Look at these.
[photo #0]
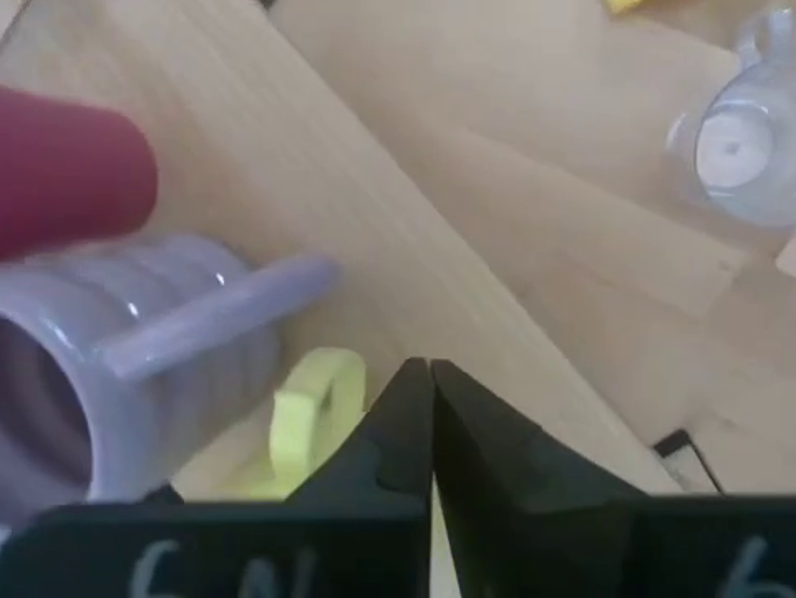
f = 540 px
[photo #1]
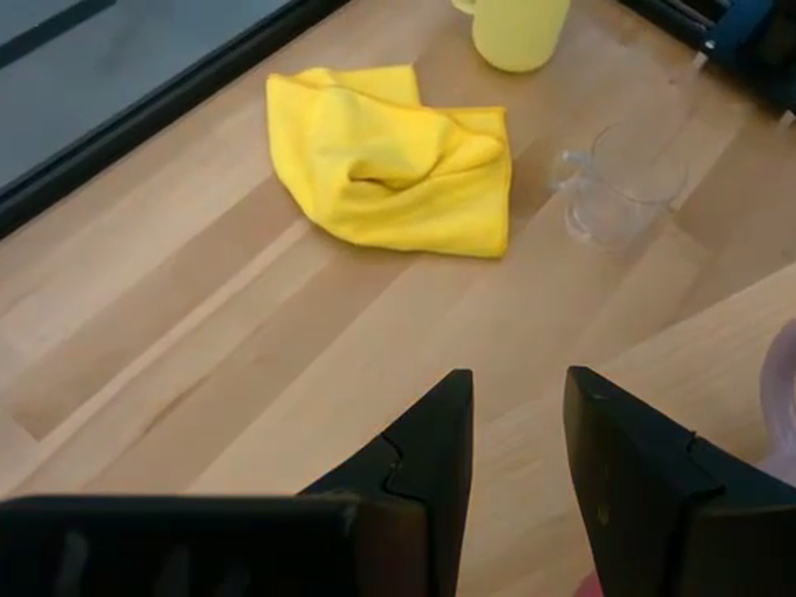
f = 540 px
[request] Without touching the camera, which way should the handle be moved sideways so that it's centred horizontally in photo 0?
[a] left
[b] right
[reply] [b] right
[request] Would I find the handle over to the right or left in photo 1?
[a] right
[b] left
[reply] [a] right
